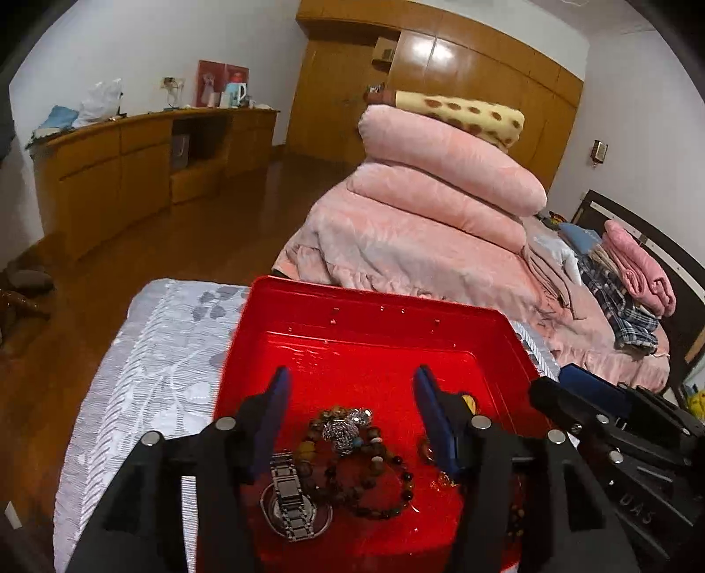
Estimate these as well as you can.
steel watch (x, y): [291, 494]
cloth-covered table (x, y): [150, 366]
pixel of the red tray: [366, 304]
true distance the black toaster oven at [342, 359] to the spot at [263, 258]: Can't see any black toaster oven.
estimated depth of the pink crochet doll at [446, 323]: Pink crochet doll not visible.
